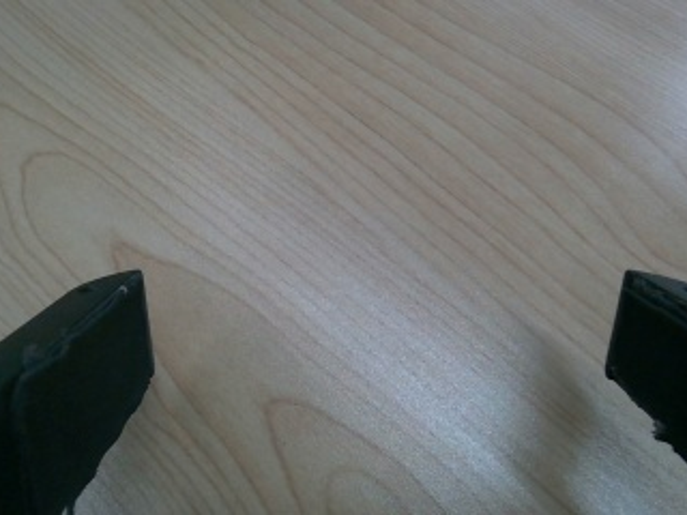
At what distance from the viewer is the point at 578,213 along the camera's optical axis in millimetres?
128

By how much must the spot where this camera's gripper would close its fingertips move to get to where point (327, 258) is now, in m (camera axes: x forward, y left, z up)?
(0.007, 0.011, 0.006)

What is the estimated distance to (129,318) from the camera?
7.8 centimetres

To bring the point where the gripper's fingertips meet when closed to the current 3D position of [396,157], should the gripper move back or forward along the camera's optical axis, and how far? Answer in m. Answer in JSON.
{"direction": "forward", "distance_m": 0.023}

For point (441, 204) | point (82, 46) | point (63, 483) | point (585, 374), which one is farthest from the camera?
point (82, 46)

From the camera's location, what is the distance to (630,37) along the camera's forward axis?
16.1 cm

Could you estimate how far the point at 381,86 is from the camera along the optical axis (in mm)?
148

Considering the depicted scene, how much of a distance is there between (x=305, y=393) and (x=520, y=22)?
0.478 feet

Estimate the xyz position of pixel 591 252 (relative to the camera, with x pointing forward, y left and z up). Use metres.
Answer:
(0.122, -0.065, 0.001)

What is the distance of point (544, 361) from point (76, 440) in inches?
3.75

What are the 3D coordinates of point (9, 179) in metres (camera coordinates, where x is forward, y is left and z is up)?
(0.129, 0.094, 0.022)

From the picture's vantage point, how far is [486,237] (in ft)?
0.41

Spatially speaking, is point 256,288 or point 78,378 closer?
point 78,378

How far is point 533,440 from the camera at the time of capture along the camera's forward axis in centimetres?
10.1

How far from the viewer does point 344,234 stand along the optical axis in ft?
0.40

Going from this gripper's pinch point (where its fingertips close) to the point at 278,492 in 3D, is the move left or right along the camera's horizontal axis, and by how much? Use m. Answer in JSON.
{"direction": "left", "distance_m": 0.021}

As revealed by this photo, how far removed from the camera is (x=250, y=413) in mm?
102

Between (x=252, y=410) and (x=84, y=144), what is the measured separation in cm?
9.3

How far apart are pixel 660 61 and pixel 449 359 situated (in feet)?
0.42

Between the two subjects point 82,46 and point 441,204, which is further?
point 82,46

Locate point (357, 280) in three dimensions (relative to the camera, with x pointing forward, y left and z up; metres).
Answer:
(0.117, -0.003, -0.006)

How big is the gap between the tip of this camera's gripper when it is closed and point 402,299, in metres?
0.009

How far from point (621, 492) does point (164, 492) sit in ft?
0.31

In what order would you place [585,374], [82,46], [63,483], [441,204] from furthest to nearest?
[82,46]
[441,204]
[585,374]
[63,483]

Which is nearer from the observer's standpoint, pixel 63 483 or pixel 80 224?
pixel 63 483

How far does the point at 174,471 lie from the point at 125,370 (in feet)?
0.11

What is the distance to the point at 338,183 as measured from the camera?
13.0cm
